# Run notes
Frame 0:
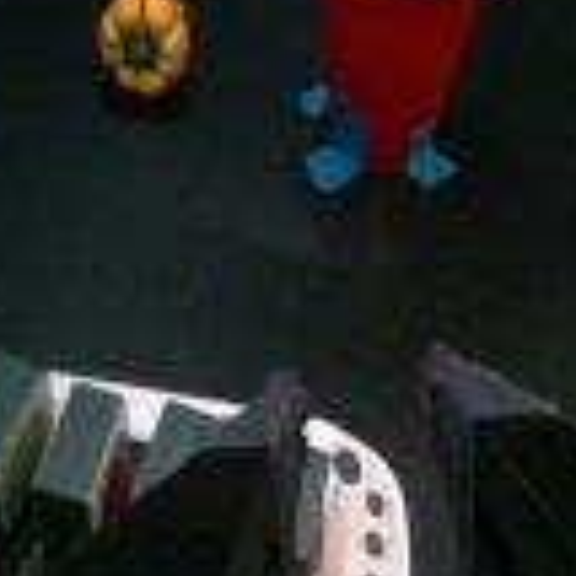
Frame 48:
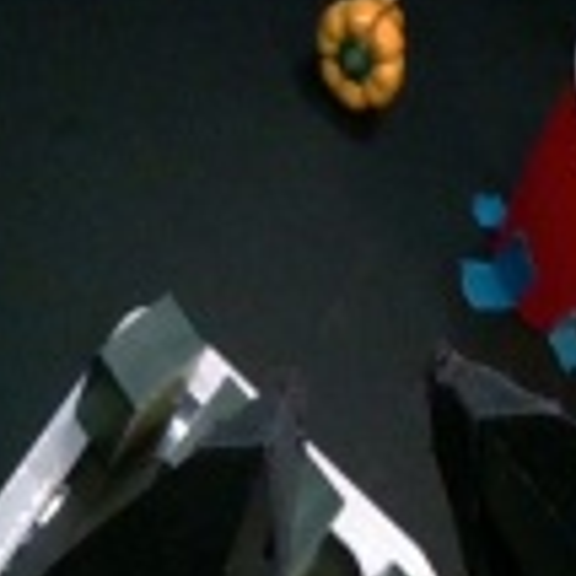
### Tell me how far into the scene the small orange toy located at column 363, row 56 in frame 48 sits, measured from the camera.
It's 19 in away.

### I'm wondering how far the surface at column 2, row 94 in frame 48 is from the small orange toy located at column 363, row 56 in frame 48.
I get 8 in.

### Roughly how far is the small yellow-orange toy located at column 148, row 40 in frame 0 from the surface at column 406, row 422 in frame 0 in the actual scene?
Around 9 in.

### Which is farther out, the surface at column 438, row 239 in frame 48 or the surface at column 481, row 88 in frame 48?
The surface at column 481, row 88 in frame 48, it's more distant.

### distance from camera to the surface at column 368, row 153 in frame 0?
That's 20 in.

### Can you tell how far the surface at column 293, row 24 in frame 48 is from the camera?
About 21 in from the camera.

